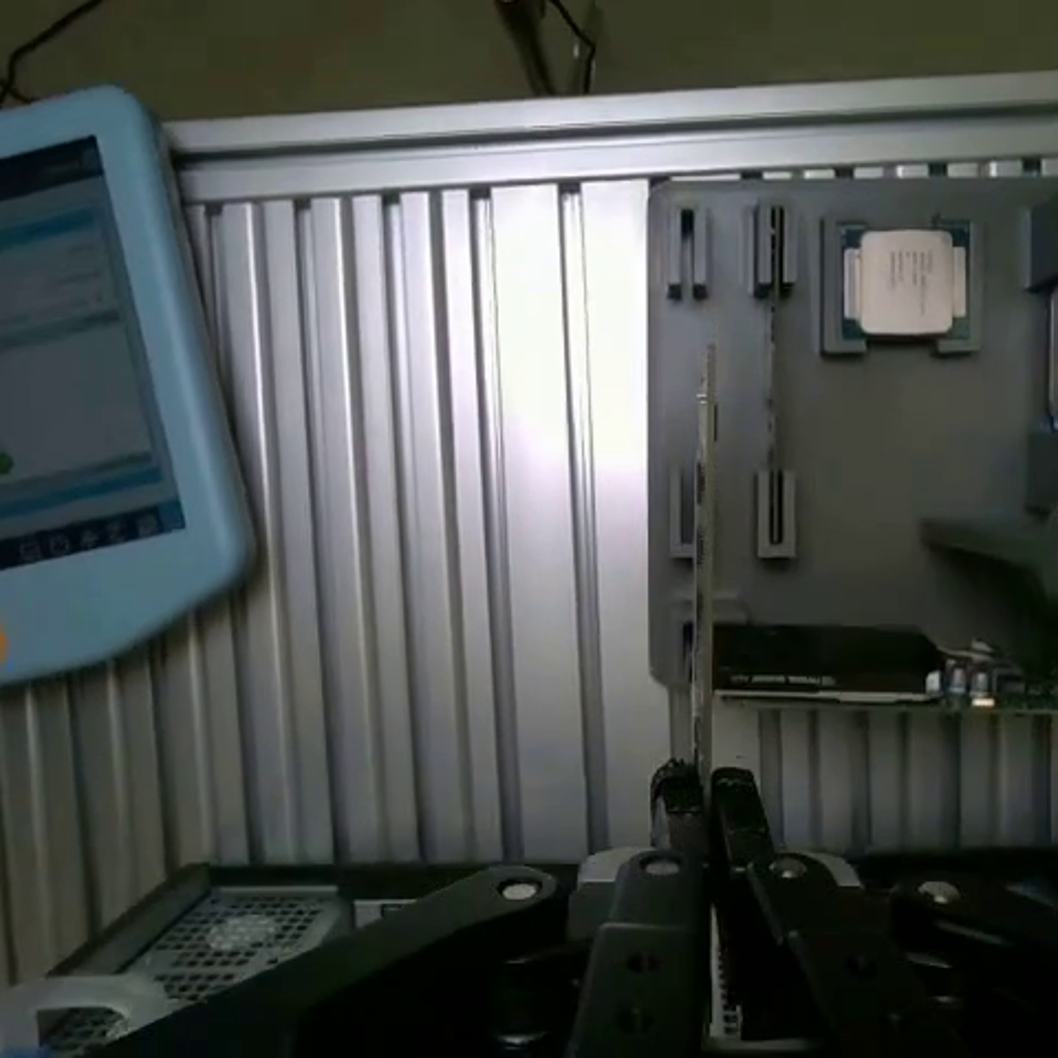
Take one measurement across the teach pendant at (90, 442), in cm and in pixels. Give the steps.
Actual span: about 23.1 cm
Edge pixels: (90, 89), (90, 664)
Span in the image = 664 - 89 = 575 px
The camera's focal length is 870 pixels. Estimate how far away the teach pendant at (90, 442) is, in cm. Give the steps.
Depth = focal length * actual span / span in the image = 870 * 23.1 / 575 = 35.0 cm
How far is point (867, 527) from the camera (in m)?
0.370
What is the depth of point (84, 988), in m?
0.262
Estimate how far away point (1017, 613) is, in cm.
37.0
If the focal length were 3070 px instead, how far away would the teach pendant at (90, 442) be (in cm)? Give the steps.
Depth = focal length * actual span / span in the image = 3070 * 23.1 / 575 = 123.3 cm
